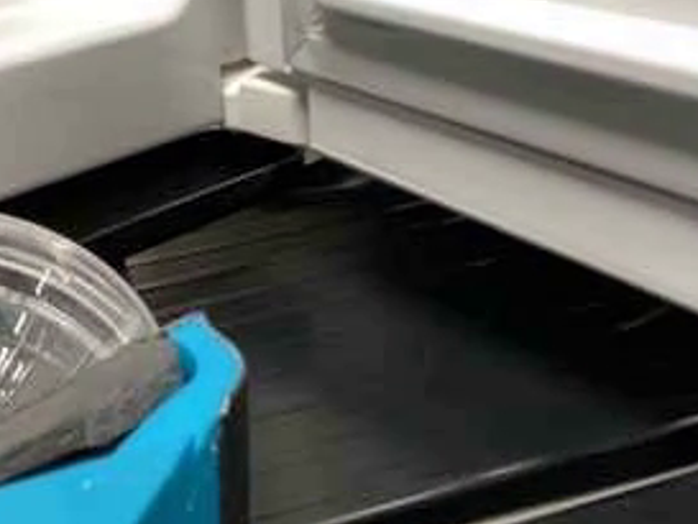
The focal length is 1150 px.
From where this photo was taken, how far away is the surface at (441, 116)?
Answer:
roughly 25.0 centimeters
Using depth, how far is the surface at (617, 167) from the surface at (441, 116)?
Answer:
roughly 4.8 centimeters
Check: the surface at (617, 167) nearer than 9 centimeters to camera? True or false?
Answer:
false
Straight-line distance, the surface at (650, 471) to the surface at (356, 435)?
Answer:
roughly 5.7 centimeters
